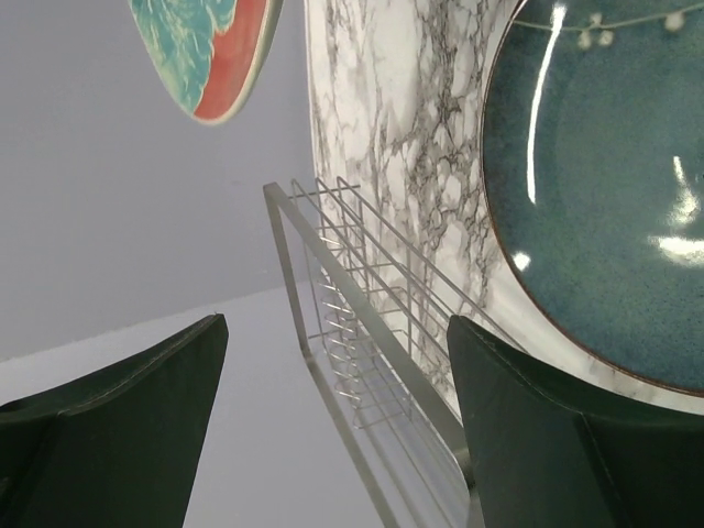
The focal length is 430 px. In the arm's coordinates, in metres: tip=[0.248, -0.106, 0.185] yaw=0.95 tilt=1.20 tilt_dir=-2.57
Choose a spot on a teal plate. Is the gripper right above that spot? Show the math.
Teal plate: pixel (592, 134)
Where the gripper would land: (655, 241)
Offset right in the picture ≈ -0.048 m
Offset up in the picture ≈ 0.041 m
Picture right, in the arm's axes = (cos(yaw), sin(yaw)) = (cos(0.95), sin(0.95)) = (0.582, 0.813)
Picture up, in the arm's axes = (-sin(yaw), cos(yaw)) = (-0.813, 0.582)
Move = offset right × picture right + offset up × picture up = -0.048 × (0.582, 0.813) + 0.041 × (-0.813, 0.582) = (-0.061, -0.015) m
Goal = tip + move = (0.248, -0.106) + (-0.061, -0.015) = (0.187, -0.121) m
Distance to move = √((-0.061)² + (-0.015)²) = 0.063 m
Lined up (within 0.02 m)? 0.063 ≥ 0.02, so no
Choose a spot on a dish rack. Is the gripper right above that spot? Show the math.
Dish rack: pixel (394, 448)
Where the gripper would land: (655, 241)
Offset right in the picture ≈ -0.195 m
Offset up in the picture ≈ -0.370 m
Picture right, in the arm's axes = (cos(yaw), sin(yaw)) = (cos(0.95), sin(0.95)) = (0.582, 0.813)
Picture up, in the arm's axes = (-sin(yaw), cos(yaw)) = (-0.813, 0.582)
Move = offset right × picture right + offset up × picture up = -0.195 × (0.582, 0.813) + (-0.370) × (-0.813, 0.582) = (0.187, -0.374) m
Goal = tip + move = (0.248, -0.106) + (0.187, -0.374) = (0.435, -0.480) m
Distance to move = √(0.187² + (-0.374)²) = 0.418 m
Lined up (within 0.02 m)? 0.418 ≥ 0.02, so no
